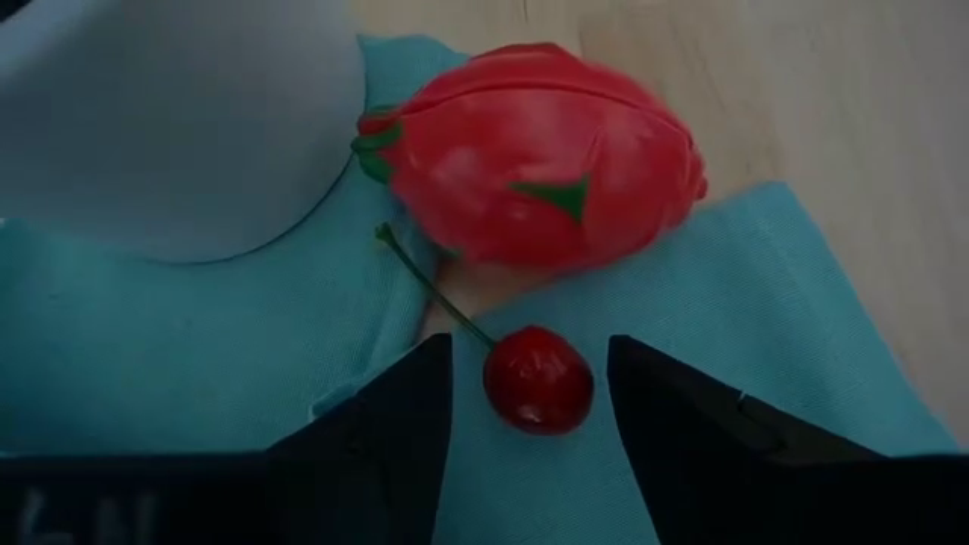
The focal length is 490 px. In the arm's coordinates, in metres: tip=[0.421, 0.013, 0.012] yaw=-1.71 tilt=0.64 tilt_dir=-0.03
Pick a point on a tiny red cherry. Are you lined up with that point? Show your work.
Tiny red cherry: at (539, 377)
Spot straight below the gripper: (533, 363)
Error right in the image ≈ 0.001 m
Error up in the image ≈ -0.003 m
Image right, in the arm's axes = (cos(yaw), sin(yaw)) = (cos(-1.71), sin(-1.71)) = (-0.139, -0.990)
Image up, in the arm's axes = (-sin(yaw), cos(yaw)) = (0.990, -0.139)
Move = error right × image right + error up × image up = 0.001 × (-0.139, -0.990) + (-0.003) × (0.990, -0.139) = (-0.003, -0.001) m
Target = tip + move = (0.421, 0.013) + (-0.003, -0.001) = (0.418, 0.012) m
Length of the move = √((-0.003)² + (-0.001)²) = 0.003 m
Lined up (within 0.02 m)? 0.003 < 0.02, so yes
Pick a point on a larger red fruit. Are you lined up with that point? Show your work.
Larger red fruit: at (529, 159)
Spot straight below the gripper: (533, 363)
Error right in the image ≈ 0.000 m
Error up in the image ≈ 0.033 m
Image right, in the arm's axes = (cos(yaw), sin(yaw)) = (cos(-1.71), sin(-1.71)) = (-0.139, -0.990)
Image up, in the arm's axes = (-sin(yaw), cos(yaw)) = (0.990, -0.139)
Move = error right × image right + error up × image up = 0.000 × (-0.139, -0.990) + 0.033 × (0.990, -0.139) = (0.033, -0.005) m
Target = tip + move = (0.421, 0.013) + (0.033, -0.005) = (0.454, 0.008) m
Length of the move = √(0.033² + (-0.005)²) = 0.033 m
Lined up (within 0.02 m)? 0.033 ≥ 0.02, so no
